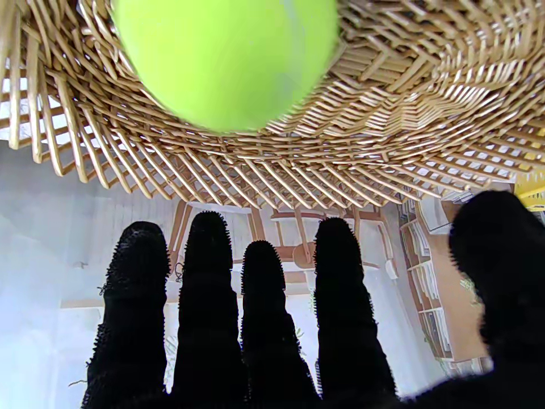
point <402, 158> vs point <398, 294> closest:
point <402, 158>
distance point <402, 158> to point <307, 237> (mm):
406
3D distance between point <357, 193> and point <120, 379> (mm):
233
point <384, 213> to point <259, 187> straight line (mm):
666
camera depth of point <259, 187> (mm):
263
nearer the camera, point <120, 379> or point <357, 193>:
point <120, 379>
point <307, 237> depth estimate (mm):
654
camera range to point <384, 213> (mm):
848
